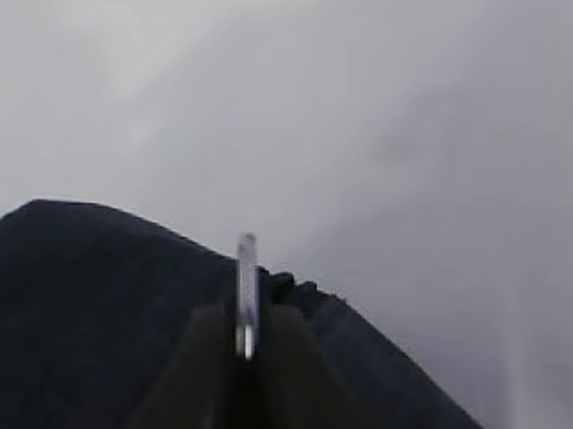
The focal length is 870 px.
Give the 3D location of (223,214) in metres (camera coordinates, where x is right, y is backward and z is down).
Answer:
(-0.025, -0.350, 0.000)

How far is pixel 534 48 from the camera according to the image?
36.0cm

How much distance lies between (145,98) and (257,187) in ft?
0.23

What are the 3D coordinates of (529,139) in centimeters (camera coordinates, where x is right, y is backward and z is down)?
(9.4, -34.4, -2.9)

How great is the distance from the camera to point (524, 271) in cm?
32.3

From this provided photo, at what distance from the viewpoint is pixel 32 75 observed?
0.39 meters

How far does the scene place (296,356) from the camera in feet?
0.33

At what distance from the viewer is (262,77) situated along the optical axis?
0.37 m

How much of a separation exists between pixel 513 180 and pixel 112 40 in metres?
0.19

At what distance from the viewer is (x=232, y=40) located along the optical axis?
0.38m

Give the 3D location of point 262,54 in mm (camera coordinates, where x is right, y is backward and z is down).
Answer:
(-10, -378, -70)

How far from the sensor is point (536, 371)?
1.012 feet

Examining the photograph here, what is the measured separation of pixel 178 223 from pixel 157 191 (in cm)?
1.8

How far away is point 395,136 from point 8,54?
184 mm

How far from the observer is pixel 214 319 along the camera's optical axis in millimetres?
111

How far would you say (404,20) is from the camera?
37.5 cm

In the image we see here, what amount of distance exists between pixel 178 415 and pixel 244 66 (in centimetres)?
30.1

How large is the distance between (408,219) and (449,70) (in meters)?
0.07
